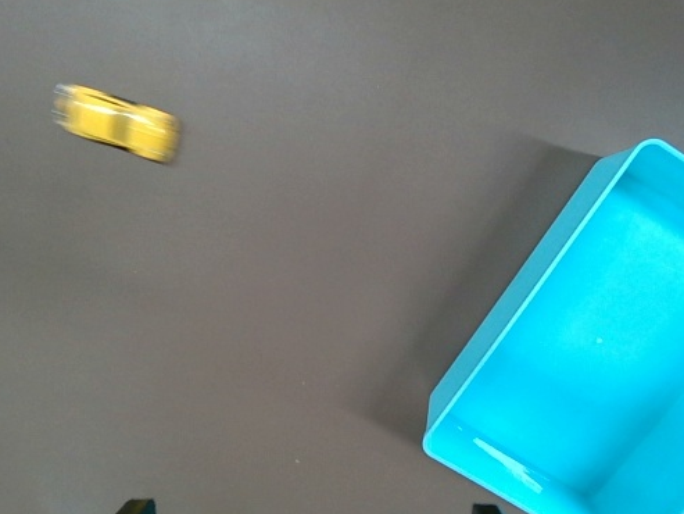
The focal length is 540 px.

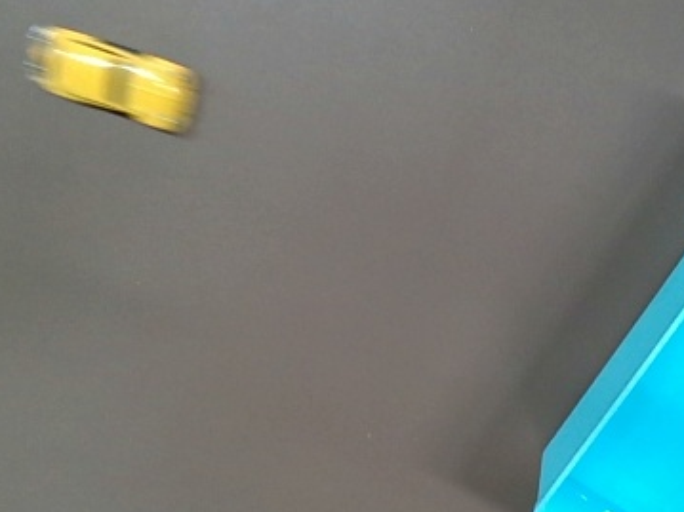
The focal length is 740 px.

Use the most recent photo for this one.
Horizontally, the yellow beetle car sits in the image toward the left.
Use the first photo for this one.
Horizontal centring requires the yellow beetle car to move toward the right.
